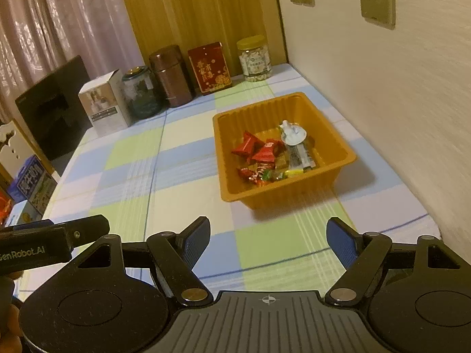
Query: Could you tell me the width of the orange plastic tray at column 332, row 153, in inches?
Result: approx. 8.4 in
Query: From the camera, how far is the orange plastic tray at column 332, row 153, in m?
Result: approx. 0.435 m
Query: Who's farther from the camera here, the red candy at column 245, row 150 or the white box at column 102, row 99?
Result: the white box
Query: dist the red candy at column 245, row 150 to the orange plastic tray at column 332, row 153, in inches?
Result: approx. 6.6 in
